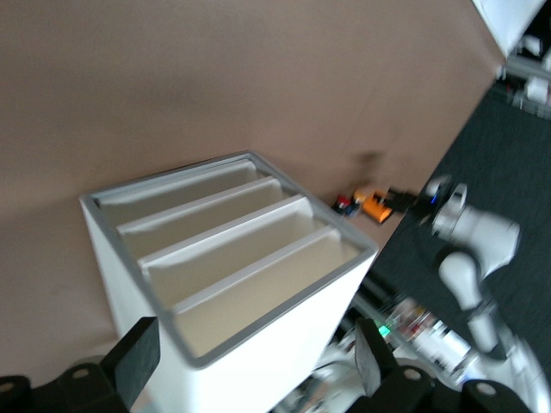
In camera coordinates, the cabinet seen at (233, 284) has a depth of 373 mm.
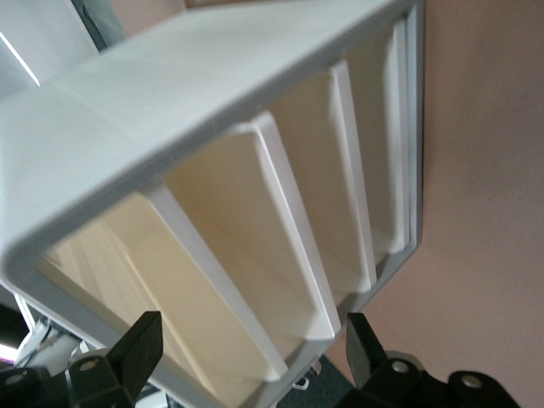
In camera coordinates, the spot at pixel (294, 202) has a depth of 217 mm.
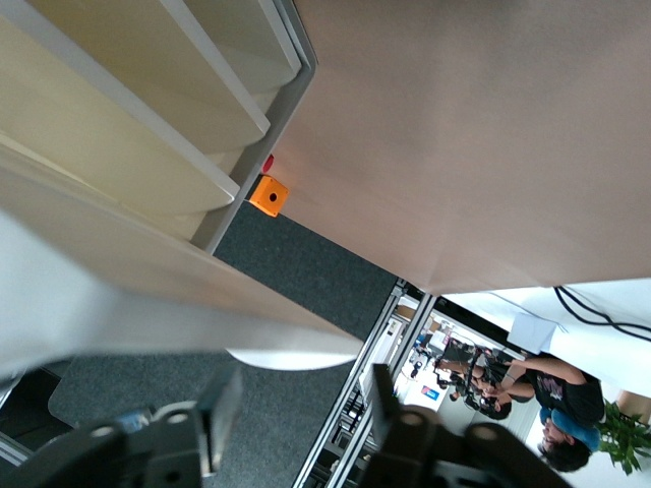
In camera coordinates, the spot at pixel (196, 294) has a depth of 99 mm.
